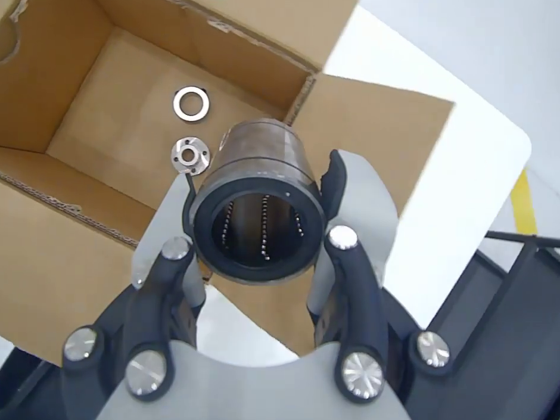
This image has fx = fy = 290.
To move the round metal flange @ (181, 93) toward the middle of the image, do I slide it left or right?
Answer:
Right
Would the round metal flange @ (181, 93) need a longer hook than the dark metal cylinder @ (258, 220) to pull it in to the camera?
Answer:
Yes
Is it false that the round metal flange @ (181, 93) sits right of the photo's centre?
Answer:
Yes
